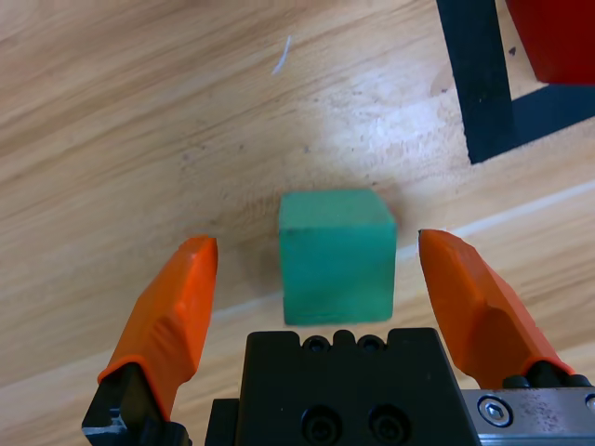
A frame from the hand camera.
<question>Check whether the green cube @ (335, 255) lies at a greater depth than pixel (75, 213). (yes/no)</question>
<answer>no</answer>
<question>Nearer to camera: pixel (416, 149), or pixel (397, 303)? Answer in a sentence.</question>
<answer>Of pixel (416, 149) and pixel (397, 303), nearest the camera position is pixel (416, 149).</answer>
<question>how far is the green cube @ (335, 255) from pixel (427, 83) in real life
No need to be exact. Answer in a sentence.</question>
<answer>Pixel (427, 83) and the green cube @ (335, 255) sit about 3 inches from each other.</answer>
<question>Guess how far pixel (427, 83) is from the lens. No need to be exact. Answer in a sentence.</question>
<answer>Measured from the camera, pixel (427, 83) is 6 inches away.</answer>
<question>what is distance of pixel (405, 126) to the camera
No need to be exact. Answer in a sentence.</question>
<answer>Pixel (405, 126) lies at roughly 6 inches from the camera.</answer>
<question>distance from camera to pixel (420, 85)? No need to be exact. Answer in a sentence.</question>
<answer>The distance from the camera to pixel (420, 85) is 6 inches.</answer>
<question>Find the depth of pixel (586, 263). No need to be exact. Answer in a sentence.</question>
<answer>Pixel (586, 263) sits 7 inches from the camera.</answer>
